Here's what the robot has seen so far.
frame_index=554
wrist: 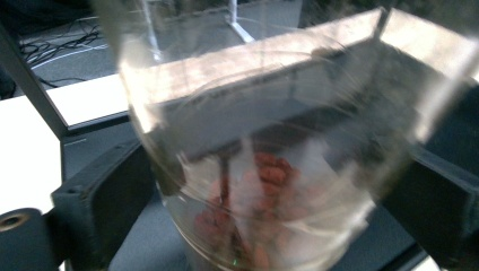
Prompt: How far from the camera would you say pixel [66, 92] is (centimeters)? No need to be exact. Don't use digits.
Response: Twenty-six centimetres

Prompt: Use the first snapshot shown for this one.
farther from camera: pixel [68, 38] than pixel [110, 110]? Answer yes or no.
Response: Yes

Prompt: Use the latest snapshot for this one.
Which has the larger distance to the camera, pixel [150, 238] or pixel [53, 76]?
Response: Pixel [53, 76]

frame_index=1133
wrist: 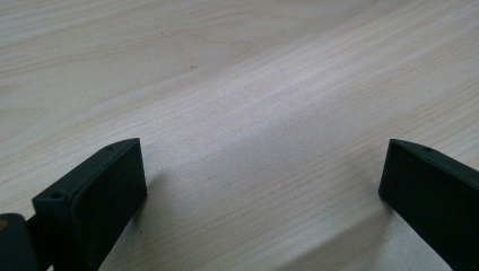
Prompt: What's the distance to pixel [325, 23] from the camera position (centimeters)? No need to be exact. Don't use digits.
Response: Fourteen centimetres

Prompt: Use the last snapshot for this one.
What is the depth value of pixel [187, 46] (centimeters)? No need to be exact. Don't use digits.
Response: Thirteen centimetres

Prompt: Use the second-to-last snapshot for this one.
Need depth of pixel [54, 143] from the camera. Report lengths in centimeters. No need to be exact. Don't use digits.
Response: Twenty-one centimetres

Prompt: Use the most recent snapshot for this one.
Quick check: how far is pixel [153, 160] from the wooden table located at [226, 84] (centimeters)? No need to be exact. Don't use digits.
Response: Five centimetres

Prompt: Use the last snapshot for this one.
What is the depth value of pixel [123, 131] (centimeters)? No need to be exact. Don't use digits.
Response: Eleven centimetres

